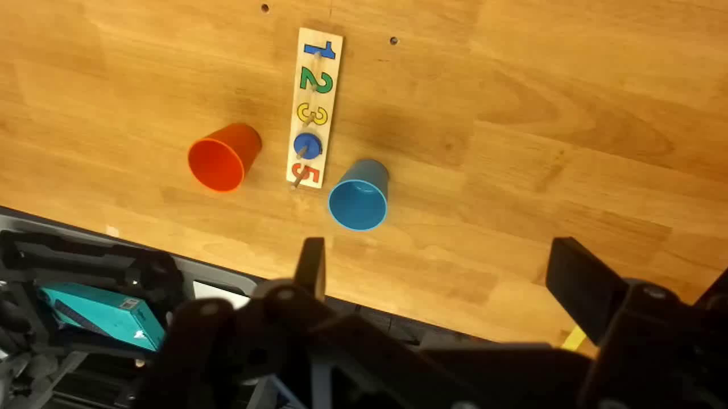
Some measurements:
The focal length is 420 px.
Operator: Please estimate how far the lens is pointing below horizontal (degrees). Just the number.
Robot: 56
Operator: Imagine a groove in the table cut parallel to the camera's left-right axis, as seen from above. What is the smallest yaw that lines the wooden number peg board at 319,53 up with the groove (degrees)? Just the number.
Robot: 80
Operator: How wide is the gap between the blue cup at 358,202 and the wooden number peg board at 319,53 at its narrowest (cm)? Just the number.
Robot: 2.5
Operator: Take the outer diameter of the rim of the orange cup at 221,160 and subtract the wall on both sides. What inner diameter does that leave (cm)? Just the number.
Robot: 7.0
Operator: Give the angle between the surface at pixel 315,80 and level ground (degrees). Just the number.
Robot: 2
